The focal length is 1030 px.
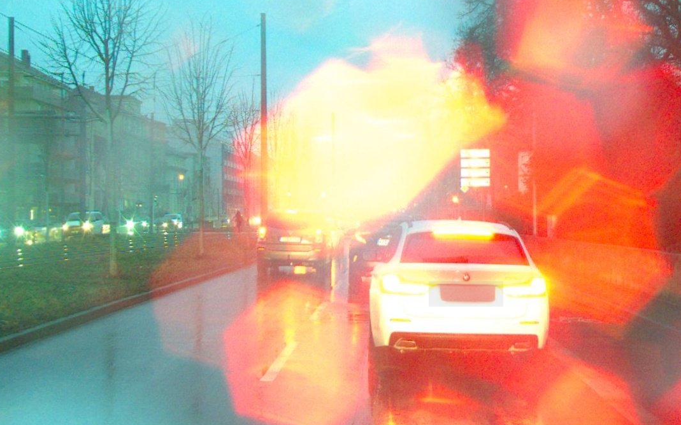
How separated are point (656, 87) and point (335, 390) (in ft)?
58.7

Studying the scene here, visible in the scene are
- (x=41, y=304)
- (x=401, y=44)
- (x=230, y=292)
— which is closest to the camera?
(x=41, y=304)

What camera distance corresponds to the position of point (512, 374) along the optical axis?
9.57m

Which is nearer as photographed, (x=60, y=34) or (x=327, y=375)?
(x=327, y=375)

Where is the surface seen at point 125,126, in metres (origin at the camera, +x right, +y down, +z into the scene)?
(-4.42, -1.68, 21.53)

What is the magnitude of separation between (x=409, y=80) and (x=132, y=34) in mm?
41811

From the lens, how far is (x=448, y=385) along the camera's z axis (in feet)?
31.4

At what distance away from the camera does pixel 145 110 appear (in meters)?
21.5

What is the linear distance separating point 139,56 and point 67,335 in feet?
31.0

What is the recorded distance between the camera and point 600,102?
33.8 meters

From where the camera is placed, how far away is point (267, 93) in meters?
46.8

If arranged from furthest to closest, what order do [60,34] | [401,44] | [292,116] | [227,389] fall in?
[401,44], [292,116], [60,34], [227,389]

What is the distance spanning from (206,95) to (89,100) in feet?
33.5

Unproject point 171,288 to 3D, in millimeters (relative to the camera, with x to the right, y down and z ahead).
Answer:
(-3150, 1356, 19474)

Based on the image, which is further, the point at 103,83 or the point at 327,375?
the point at 103,83

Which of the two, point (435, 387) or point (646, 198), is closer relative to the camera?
point (435, 387)

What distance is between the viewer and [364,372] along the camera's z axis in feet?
31.6

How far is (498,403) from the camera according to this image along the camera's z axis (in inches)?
376

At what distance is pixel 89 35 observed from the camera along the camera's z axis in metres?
21.2

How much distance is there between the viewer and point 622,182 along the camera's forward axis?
2534 cm

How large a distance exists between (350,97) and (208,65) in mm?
31598

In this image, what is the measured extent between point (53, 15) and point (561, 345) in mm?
14619

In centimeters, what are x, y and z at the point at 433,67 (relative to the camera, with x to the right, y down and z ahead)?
(567, -842, 6248)
